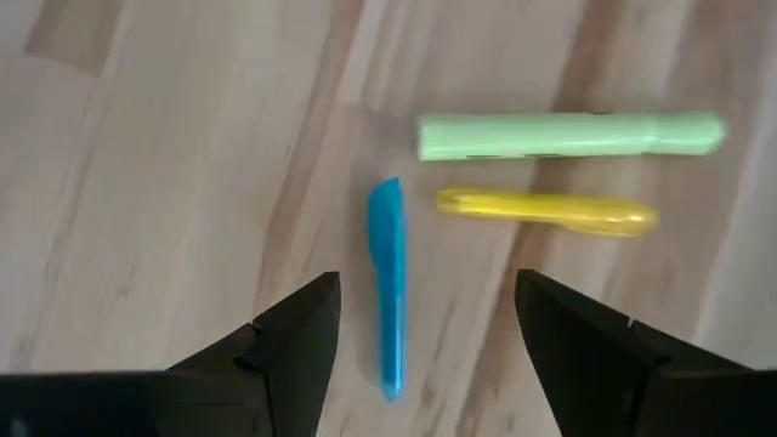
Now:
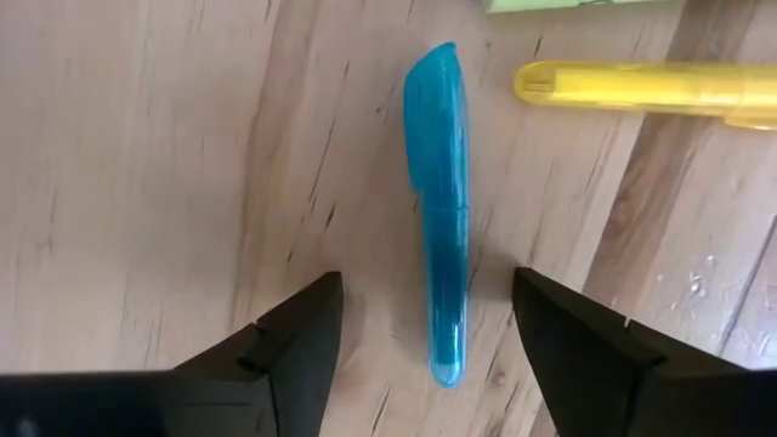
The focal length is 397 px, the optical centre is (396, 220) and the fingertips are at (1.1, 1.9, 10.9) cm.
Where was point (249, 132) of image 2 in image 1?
[267, 229]
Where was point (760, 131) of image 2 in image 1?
[586, 234]
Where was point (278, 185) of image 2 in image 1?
[281, 266]
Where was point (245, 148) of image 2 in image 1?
[265, 239]
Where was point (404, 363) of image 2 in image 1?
[363, 384]
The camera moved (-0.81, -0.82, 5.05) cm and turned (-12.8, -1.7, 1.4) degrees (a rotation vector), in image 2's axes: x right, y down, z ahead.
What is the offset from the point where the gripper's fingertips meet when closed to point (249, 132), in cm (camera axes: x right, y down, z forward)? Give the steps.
Same point in image 1: (267, 229)
Lens distortion: small
Corrected for the turn = (267, 229) rotated by (12.8, 1.7, -1.4) degrees = (277, 143)
Disparity in x = 277 - 249 = 28 px
Pixels from centre = 277 - 396 = -119 px
Depth = (focal length * move right - pixels from centre * move ahead) / disparity = (397 * (-0.81) - (-119) * 5.05) / 28 = (-321.57 - (-600.95)) / 28 = 279.38 / 28 = 10.0 cm
Right of the camera = (x - centre x) * depth / focal length = (249 - 396) * 10.0 / 397 = -3.7 cm
Down from the camera = (y - centre y) * depth / focal length = (132 - 220) * 10.0 / 397 = -2.2 cm
Offset = (right, down, depth) - fingertips = (-3.7, -2.2, 10.0) - (1.1, 1.9, 10.9) = (-4.8, -4.1, -0.9) cm
Would the fingertips close on that exact spot? no
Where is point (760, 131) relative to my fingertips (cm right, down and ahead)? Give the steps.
Same point in image 1: (586, 234)
Lens distortion: small
Corrected for the turn = (586, 234) rotated by (12.8, 1.7, -1.4) degrees = (604, 139)
Disparity in x = 604 - 760 = -156 px
Pixels from centre = 604 - 396 = 208 px
Depth = (focal length * move right - pixels from centre * move ahead) / disparity = (397 * (-0.81) - 208 * 5.05) / (-156) = (-321.57 - 1050.4) / (-156) = -1371.97 / (-156) = 8.8 cm
Right of the camera ≈ 8.2 cm
Down from the camera ≈ -2.0 cm
Offset = (right, down, depth) - fingertips = (8.2, -2.0, 8.8) - (1.1, 1.9, 10.9) = (7.1, -3.9, -2.1) cm
Would the fingertips close on that exact spot? no
